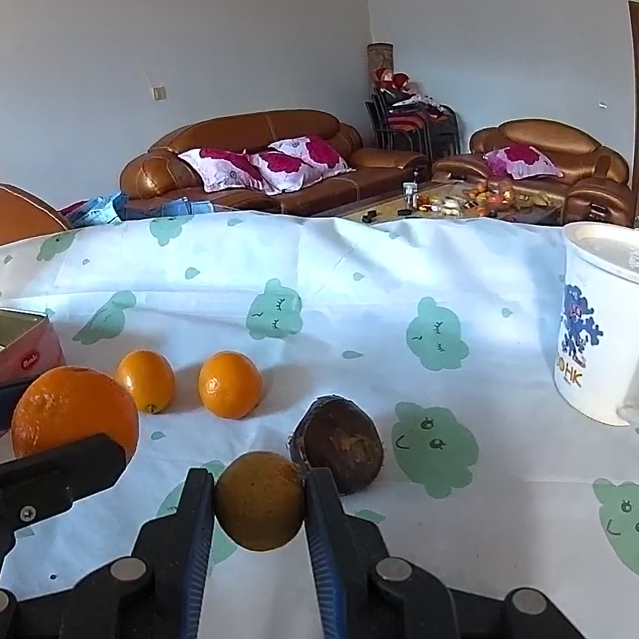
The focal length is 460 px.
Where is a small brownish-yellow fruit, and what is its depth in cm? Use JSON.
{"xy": [259, 488], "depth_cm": 11.1}
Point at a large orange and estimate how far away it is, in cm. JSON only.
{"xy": [70, 404], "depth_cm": 14.0}
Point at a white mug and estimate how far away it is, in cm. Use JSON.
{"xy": [634, 291], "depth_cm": 16.1}
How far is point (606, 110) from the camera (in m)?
2.402
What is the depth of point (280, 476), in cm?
11.4
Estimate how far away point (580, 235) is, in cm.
21.0
